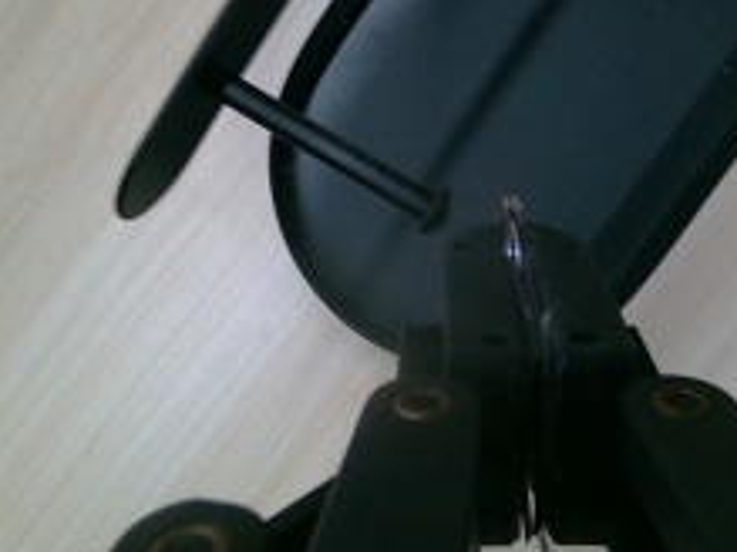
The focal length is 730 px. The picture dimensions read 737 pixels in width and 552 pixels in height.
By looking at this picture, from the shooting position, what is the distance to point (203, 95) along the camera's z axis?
115 mm

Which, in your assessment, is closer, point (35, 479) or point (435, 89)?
point (435, 89)

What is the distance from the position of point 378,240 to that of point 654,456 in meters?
0.234

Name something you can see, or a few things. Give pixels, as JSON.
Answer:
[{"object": "thin metal key ring", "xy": [513, 227]}]

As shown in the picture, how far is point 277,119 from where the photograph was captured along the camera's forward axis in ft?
0.378

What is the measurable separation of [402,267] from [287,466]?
0.312 ft

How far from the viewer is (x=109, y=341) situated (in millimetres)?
312

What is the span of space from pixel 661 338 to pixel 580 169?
7.7 cm

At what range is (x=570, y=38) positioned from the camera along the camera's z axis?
0.919 ft

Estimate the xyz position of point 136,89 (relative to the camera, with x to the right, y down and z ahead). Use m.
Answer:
(-0.092, -0.075, 0.299)

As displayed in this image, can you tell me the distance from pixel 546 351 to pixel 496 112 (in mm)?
219

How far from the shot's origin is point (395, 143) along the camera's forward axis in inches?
11.44

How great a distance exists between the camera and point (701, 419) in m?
0.068

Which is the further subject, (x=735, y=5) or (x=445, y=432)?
(x=735, y=5)

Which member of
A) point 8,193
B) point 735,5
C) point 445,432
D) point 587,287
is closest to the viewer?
point 445,432

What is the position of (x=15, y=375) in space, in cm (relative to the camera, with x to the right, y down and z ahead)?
(-14.4, 4.0, 31.7)

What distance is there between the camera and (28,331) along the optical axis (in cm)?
31.4

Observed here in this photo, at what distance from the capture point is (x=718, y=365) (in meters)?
0.290
